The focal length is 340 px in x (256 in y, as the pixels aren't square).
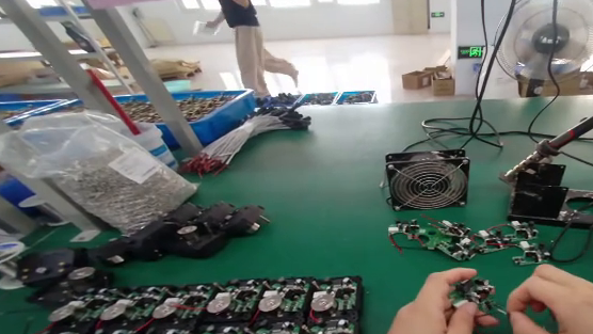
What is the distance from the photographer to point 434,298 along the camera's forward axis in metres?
0.24

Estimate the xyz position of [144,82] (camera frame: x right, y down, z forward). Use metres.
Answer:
(-0.254, -0.196, 0.814)

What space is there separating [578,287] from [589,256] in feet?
0.64

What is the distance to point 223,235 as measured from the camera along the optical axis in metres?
0.54

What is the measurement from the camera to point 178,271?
516 millimetres

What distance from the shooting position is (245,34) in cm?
369.5

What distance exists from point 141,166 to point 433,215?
455mm

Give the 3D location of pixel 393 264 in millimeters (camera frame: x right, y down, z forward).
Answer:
(117, 164, 410)

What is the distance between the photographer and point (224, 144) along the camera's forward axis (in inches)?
34.68

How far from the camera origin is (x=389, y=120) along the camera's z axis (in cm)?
374.9

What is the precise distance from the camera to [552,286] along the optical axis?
20.2 centimetres

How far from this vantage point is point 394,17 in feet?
25.97

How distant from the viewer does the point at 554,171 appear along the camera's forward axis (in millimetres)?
427

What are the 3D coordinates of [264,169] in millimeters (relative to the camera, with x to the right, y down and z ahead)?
(-64, 12, 883)
